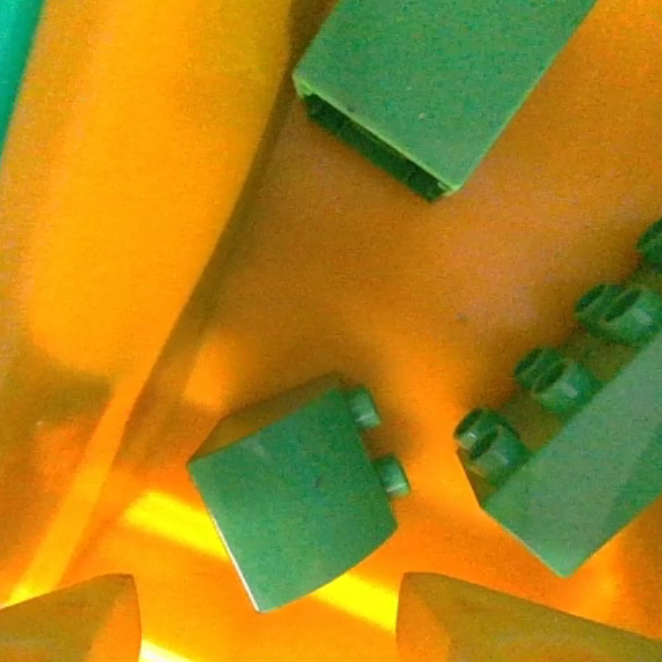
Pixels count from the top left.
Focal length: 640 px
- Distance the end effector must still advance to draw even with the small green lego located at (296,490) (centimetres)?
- approximately 2.4 cm
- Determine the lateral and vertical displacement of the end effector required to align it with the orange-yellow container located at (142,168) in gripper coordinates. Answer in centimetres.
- left 1.5 cm, up 6.0 cm
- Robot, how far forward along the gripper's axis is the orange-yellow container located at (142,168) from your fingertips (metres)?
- approximately 0.010 m
